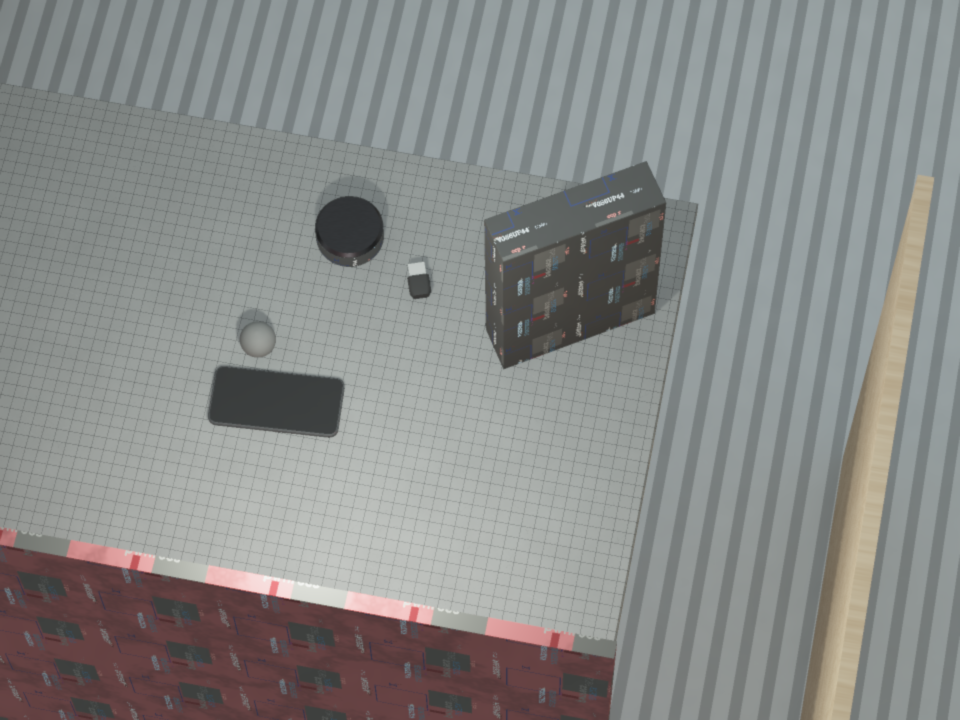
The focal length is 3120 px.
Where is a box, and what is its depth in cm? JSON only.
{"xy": [573, 264], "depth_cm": 361.4}
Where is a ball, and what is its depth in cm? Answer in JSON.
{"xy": [257, 339], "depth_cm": 378.5}
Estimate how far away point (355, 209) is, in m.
3.863
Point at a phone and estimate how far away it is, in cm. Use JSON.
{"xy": [276, 401], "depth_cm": 379.0}
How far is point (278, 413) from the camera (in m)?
3.783
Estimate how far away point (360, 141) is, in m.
4.789
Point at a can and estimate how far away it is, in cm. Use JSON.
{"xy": [349, 231], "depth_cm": 385.1}
